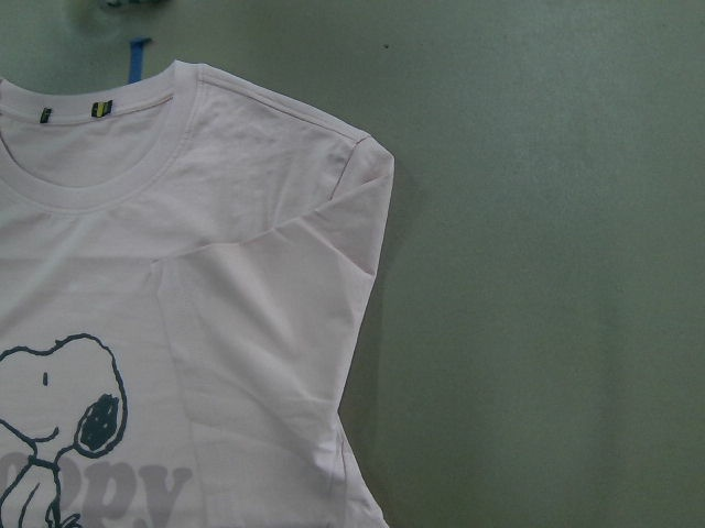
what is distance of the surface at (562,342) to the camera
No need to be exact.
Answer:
Somewhere near 11 in.
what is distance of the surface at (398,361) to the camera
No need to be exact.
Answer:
Somewhere near 12 in.
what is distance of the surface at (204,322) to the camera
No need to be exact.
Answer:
Somewhere near 13 in.
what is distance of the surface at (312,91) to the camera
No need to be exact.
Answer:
Somewhere near 14 in.
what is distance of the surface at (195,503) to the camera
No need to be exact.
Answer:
Somewhere near 12 in.
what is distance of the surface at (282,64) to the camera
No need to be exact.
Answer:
Somewhere near 14 in.
